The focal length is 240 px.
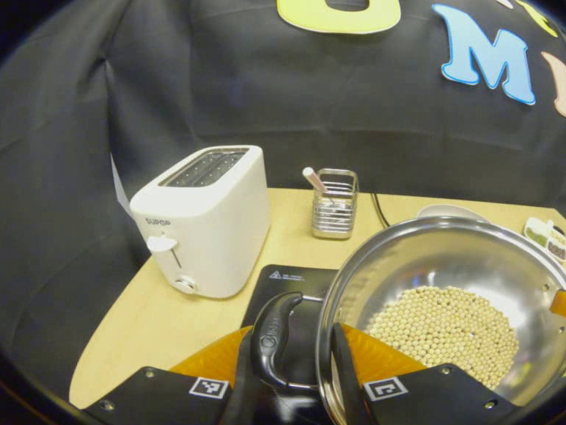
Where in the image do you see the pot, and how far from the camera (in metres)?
(454, 302), 0.189 metres

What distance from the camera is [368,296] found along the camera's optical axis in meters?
0.199

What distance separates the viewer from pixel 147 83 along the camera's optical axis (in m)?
0.496

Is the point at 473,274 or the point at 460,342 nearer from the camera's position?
the point at 460,342

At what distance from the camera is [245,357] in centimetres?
9.7

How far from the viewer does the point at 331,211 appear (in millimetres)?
440

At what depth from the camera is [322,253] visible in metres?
0.414

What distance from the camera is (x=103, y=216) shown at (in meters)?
0.561

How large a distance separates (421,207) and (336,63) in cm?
45.6

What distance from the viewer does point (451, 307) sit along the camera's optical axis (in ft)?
0.608

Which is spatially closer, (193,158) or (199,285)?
(199,285)

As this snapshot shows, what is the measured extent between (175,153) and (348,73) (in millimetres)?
538

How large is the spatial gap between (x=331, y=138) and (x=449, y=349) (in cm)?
55.0

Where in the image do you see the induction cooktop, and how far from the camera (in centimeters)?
(289, 282), 29.4 centimeters

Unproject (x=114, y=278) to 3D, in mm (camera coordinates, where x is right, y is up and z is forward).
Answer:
(-546, -238, 583)

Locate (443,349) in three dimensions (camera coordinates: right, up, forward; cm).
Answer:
(14.8, -14.9, 14.6)

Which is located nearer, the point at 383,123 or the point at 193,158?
the point at 193,158

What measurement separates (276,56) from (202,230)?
19.29 inches

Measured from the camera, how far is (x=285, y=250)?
0.427 meters
